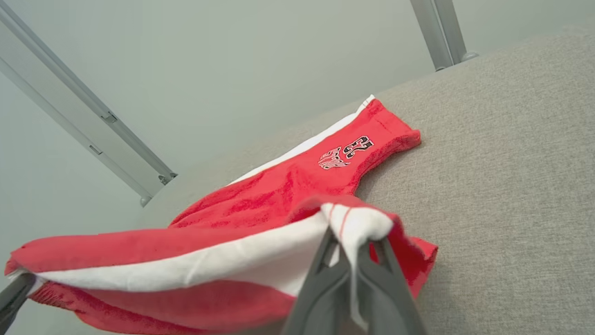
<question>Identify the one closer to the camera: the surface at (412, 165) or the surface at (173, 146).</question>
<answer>The surface at (412, 165), I think.</answer>
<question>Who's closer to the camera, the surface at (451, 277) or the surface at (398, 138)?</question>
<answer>The surface at (451, 277) is closest.</answer>
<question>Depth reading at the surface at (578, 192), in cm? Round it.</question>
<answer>Maybe 19 centimetres.</answer>
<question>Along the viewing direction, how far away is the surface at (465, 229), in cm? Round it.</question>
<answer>I'd estimate 22 centimetres.</answer>
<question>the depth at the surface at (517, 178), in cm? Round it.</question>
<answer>Its depth is about 22 centimetres.</answer>
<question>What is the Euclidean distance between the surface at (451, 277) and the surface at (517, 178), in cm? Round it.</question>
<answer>About 9 centimetres apart.</answer>
